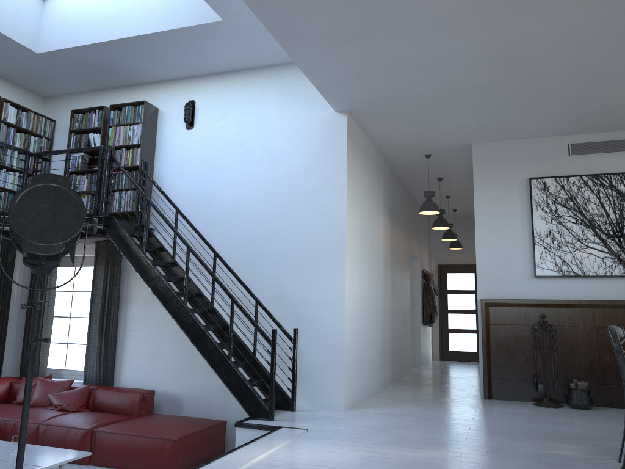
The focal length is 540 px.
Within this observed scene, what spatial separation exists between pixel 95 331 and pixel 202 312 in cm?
176

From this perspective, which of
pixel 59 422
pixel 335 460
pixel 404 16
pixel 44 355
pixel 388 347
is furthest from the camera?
pixel 388 347

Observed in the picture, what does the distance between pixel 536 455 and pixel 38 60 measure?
6826 millimetres

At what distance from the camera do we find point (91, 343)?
6.75m

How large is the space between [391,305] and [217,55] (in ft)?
14.4

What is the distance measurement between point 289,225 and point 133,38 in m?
2.75

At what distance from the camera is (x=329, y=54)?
16.2 feet

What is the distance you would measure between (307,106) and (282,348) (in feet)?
9.26

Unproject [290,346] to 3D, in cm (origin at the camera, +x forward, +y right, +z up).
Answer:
(599, -24, -148)

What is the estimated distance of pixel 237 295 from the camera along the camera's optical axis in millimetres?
6315

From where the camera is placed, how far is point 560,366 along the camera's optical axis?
255 inches

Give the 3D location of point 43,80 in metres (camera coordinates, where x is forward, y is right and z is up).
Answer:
(7.32, -3.64, 1.78)

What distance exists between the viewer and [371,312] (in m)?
6.98

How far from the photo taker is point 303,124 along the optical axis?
6.43 metres

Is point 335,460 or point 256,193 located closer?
point 335,460

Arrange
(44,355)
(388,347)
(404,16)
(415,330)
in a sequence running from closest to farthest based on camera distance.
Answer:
(404,16), (44,355), (388,347), (415,330)

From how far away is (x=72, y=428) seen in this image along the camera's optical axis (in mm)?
5423

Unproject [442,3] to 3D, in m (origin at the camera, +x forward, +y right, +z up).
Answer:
(4.08, 0.98, 1.58)

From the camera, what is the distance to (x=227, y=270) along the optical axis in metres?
6.41

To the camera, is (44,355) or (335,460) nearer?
(335,460)

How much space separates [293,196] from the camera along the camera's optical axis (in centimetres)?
630

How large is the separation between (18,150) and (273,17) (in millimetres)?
3826

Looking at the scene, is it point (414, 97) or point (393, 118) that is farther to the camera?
point (393, 118)
